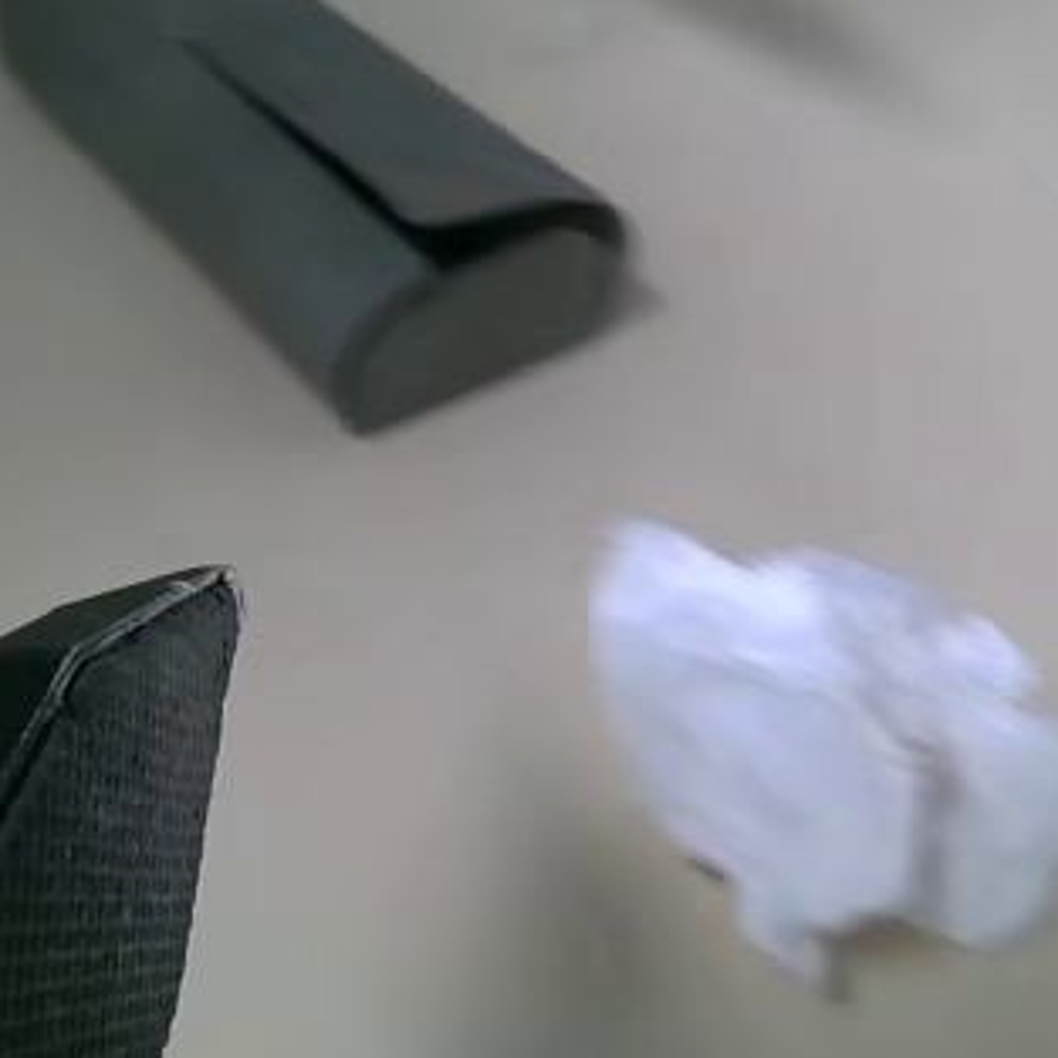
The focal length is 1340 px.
What width must the gripper clear to close on the white tissue (centimetres)?
7.5
Compute the depth of the white tissue in camera coordinates. Give it in centimetres.
16.5
